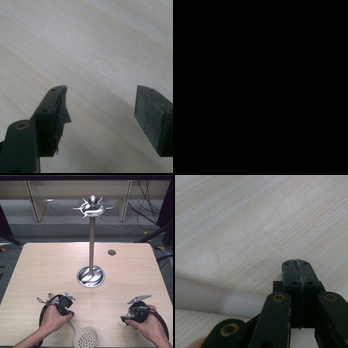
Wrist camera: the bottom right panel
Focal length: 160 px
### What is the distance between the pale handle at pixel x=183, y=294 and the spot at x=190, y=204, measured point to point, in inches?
approx 2.6 in

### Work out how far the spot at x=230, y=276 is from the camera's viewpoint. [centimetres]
11.7 cm, roughly.

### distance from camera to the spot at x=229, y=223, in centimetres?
Estimated at 12.1 cm.

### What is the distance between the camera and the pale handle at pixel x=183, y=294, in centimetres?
I'd estimate 10.5 cm.

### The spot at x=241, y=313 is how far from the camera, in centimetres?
8.9 cm from the camera.

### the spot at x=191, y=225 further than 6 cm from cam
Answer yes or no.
yes

